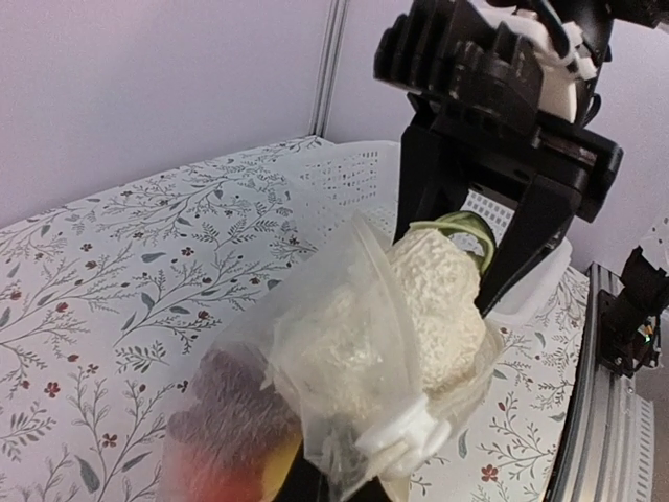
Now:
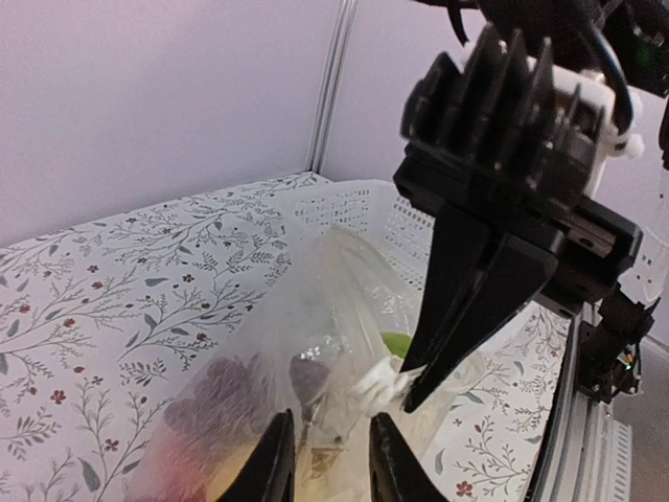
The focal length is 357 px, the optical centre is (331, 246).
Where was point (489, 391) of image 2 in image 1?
[512, 365]
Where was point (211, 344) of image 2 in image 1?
[214, 322]
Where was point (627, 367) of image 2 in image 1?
[647, 339]
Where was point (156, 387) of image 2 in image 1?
[155, 373]
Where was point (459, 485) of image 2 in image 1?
[484, 469]
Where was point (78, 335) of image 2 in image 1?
[72, 320]
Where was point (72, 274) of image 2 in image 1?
[65, 255]
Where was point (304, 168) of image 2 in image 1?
[307, 133]
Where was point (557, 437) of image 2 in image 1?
[581, 414]
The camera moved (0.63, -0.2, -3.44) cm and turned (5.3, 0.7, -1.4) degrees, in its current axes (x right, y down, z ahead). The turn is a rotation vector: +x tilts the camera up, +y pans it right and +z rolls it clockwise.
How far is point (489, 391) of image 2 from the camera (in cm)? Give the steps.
In image 1: (512, 365)
Lens distortion: too large to triangulate
Depth by eye ≈ 38.1 cm
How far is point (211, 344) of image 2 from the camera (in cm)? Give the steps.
In image 1: (214, 322)
Lens distortion: too large to triangulate
Depth by eye ≈ 36.8 cm
